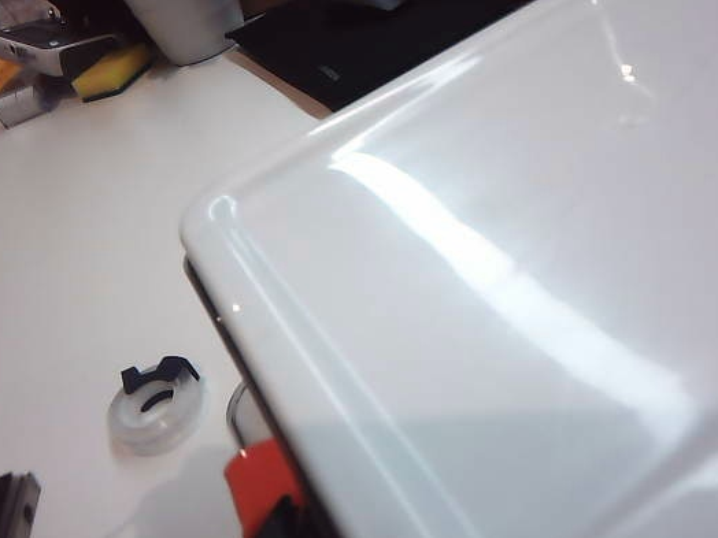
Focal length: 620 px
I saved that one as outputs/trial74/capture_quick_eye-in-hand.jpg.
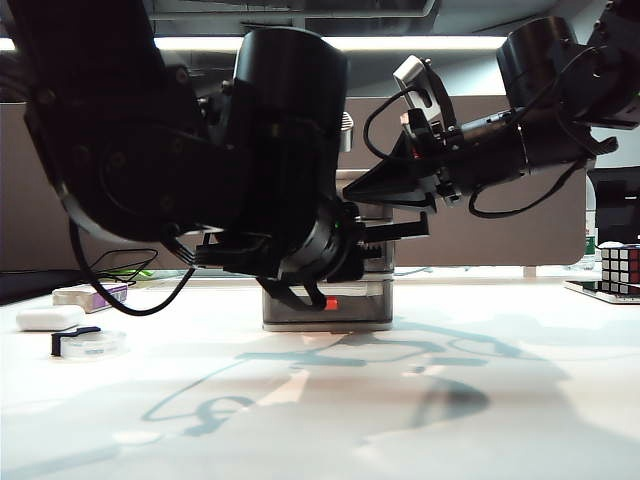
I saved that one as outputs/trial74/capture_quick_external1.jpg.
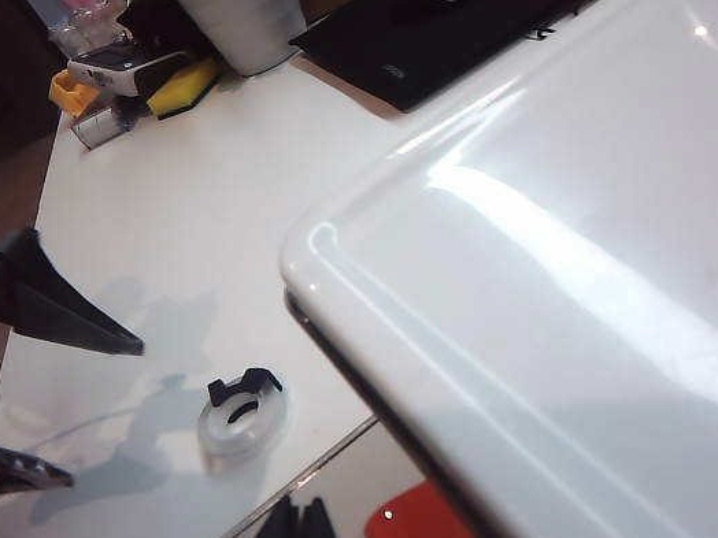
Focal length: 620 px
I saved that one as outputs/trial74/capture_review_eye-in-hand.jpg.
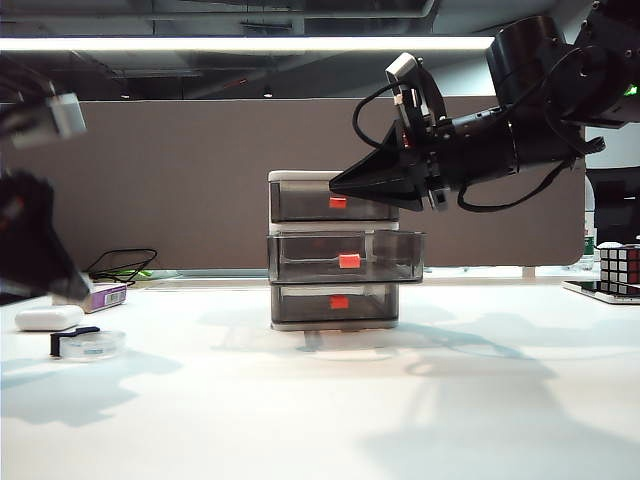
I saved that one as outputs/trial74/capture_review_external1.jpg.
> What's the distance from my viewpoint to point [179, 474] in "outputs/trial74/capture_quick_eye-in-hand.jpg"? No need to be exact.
0.30 meters
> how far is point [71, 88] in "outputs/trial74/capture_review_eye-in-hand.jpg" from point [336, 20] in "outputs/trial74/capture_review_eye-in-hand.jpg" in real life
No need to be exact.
0.62 meters
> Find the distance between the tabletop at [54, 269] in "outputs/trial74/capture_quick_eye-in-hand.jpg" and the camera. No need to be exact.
0.52 meters
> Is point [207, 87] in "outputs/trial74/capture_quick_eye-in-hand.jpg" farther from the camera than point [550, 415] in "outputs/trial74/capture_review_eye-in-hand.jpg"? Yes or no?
Yes
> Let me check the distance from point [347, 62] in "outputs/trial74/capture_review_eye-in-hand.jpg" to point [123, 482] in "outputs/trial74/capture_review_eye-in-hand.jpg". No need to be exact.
0.48 meters
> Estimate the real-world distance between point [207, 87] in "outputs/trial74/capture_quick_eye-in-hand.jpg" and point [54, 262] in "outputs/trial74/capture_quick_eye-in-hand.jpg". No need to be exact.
0.32 meters
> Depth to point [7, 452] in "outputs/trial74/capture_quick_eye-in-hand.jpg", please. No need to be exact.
0.36 meters
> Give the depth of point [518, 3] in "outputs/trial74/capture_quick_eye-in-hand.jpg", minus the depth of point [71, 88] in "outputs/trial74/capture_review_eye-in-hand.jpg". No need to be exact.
-0.60 meters
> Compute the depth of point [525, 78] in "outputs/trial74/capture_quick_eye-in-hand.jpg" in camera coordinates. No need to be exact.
0.15 meters
